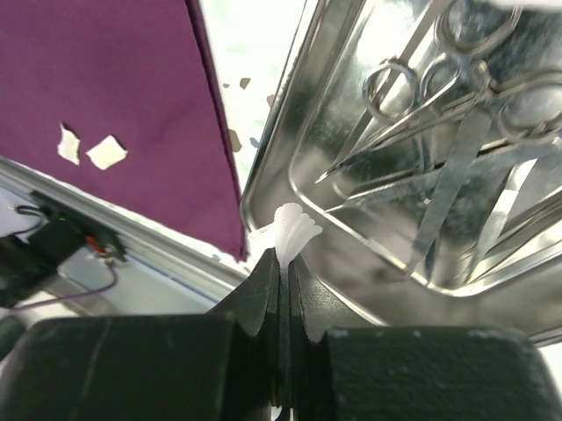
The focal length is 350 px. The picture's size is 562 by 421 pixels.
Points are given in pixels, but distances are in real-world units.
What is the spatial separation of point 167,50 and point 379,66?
133mm

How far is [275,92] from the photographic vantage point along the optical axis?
19.6 cm

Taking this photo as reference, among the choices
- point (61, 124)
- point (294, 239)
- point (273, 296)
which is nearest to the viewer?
point (273, 296)

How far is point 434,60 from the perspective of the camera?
0.139 meters

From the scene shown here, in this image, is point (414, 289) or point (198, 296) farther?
point (198, 296)

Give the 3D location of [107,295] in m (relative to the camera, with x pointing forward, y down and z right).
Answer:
(0.810, 0.187, -0.426)

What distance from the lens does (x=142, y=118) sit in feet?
0.887

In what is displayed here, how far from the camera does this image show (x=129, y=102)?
26.5 centimetres

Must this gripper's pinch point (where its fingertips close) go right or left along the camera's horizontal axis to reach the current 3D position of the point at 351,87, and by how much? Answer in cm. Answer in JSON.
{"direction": "right", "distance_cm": 3.3}

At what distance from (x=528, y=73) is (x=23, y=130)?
0.499m

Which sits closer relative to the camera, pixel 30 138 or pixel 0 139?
pixel 30 138

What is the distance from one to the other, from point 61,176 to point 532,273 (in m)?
0.507

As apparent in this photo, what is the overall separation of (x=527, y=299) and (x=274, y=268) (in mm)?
151

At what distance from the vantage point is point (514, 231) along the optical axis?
0.559 ft

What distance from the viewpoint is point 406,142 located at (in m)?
0.170

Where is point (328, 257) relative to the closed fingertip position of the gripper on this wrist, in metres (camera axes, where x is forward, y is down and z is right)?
(0.098, 0.012, 0.031)

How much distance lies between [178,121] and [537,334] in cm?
24.7

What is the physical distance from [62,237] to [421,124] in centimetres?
53.2

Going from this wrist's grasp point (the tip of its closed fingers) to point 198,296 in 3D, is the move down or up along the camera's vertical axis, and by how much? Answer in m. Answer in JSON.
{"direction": "down", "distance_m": 0.094}

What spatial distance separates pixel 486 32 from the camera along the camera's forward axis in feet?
0.410

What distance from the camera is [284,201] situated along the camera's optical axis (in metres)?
0.231

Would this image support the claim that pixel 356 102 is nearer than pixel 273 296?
No

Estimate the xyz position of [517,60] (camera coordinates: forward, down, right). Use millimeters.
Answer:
(126, -57, 85)

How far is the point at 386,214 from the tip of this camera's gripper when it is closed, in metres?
0.087

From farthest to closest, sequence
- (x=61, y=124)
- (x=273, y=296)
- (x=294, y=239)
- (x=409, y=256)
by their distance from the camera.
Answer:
1. (x=61, y=124)
2. (x=409, y=256)
3. (x=294, y=239)
4. (x=273, y=296)

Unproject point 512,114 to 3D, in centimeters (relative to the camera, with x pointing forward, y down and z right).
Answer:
(13.7, -4.1, 9.0)

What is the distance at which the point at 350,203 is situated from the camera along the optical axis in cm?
21.6
